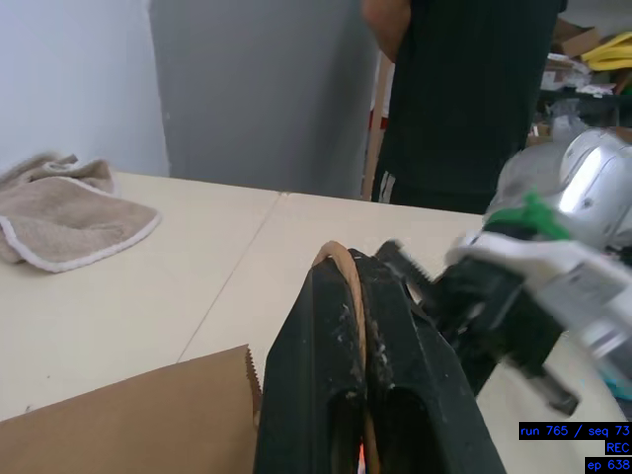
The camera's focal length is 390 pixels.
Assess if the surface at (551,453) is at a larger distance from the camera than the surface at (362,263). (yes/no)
Yes.
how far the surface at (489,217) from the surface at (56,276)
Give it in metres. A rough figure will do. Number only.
0.46
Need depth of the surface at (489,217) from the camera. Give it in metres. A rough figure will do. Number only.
0.24
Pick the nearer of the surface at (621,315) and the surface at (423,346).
surface at (423,346)
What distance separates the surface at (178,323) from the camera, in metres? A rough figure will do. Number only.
0.39
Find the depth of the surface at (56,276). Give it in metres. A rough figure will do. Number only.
0.45
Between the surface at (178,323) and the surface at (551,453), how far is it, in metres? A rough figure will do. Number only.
0.35
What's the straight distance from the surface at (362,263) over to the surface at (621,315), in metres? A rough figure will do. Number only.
0.13
